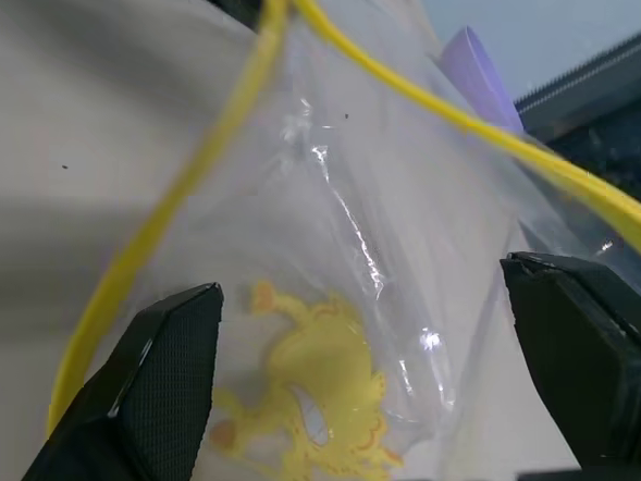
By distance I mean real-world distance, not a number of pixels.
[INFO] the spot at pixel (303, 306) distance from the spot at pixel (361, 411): 0.04 m.
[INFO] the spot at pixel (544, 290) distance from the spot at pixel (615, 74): 0.64 m.
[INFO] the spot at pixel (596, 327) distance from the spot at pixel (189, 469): 0.08 m.
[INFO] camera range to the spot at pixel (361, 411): 0.15 m.
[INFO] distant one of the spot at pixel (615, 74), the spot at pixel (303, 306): The spot at pixel (615, 74).
